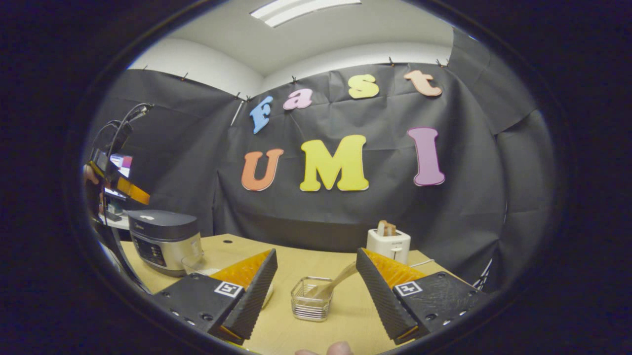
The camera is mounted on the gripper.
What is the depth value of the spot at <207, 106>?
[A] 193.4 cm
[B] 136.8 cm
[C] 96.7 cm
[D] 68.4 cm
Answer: [C]
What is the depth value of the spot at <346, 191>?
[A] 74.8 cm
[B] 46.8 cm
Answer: [A]
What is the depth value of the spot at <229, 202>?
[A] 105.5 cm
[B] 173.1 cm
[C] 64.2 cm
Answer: [A]
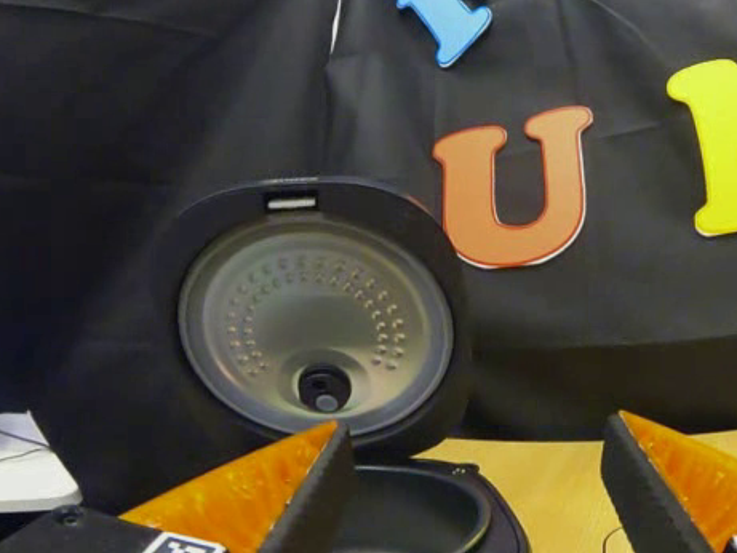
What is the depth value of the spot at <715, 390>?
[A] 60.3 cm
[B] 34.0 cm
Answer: [A]
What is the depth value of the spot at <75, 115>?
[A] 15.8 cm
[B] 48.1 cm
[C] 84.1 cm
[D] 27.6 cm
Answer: [C]
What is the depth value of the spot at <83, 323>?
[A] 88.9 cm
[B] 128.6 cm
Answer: [A]
